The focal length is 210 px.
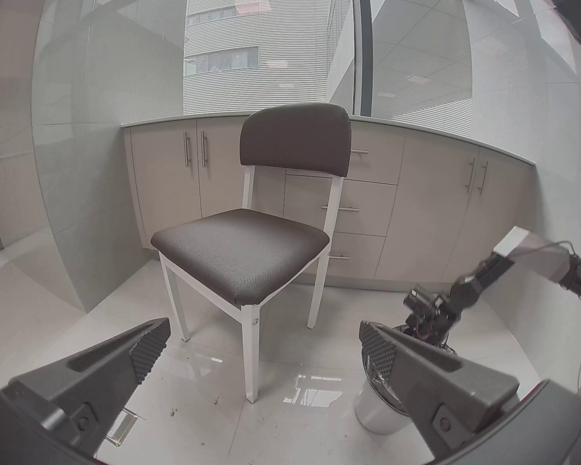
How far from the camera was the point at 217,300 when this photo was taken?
38.8cm

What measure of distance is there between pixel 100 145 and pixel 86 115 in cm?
14.6

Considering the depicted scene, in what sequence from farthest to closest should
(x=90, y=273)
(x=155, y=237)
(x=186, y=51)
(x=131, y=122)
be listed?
1. (x=186, y=51)
2. (x=131, y=122)
3. (x=90, y=273)
4. (x=155, y=237)

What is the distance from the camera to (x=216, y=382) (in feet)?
1.786

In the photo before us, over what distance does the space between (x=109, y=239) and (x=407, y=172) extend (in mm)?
1332

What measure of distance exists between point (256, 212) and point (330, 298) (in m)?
0.570

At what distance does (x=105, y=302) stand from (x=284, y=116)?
110.3 centimetres

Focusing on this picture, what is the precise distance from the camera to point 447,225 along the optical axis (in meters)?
0.816

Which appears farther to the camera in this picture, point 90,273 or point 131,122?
point 131,122

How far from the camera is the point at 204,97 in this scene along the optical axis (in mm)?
1167

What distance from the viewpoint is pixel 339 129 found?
0.507 m

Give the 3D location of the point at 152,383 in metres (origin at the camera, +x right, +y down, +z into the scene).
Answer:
(-0.419, 0.498, 0.478)

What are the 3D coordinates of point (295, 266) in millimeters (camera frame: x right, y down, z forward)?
(10, 72, 440)

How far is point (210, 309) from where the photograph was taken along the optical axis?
0.830 m

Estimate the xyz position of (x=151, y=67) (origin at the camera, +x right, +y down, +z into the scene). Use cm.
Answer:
(-73.0, -90.7, 74.9)

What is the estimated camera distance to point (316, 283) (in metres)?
0.701

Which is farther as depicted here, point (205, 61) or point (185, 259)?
point (205, 61)

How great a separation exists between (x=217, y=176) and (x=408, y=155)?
77.4 centimetres

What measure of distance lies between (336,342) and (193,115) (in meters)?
1.059

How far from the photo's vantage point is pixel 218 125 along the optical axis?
705 millimetres

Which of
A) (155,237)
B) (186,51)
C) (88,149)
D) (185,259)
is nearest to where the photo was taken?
(185,259)

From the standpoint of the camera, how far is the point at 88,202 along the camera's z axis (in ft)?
1.950

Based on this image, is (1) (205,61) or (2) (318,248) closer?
(2) (318,248)
